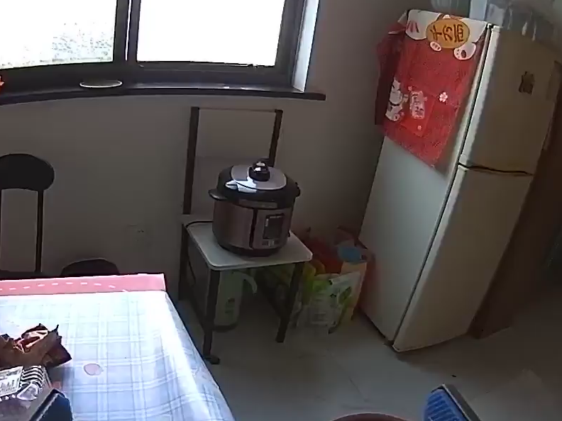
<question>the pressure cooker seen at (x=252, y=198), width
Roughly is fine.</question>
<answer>28 cm</answer>
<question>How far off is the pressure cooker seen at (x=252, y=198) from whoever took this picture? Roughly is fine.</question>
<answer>139 cm</answer>
